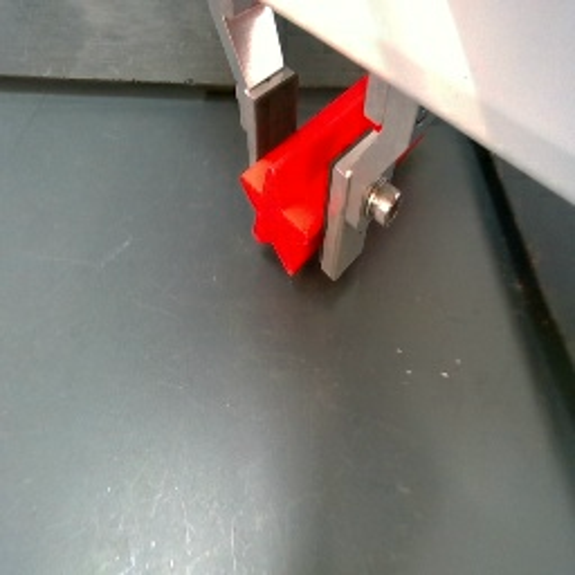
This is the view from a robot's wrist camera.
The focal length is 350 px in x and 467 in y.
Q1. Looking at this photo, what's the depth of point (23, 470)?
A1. 11.2 centimeters

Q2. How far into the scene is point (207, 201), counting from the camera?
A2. 17.0 centimeters

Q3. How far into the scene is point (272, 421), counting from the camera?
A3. 12.1 centimeters

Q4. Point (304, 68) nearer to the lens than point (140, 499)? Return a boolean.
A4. false

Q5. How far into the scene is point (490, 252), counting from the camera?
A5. 15.7 centimeters

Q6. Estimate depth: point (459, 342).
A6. 13.5 centimeters

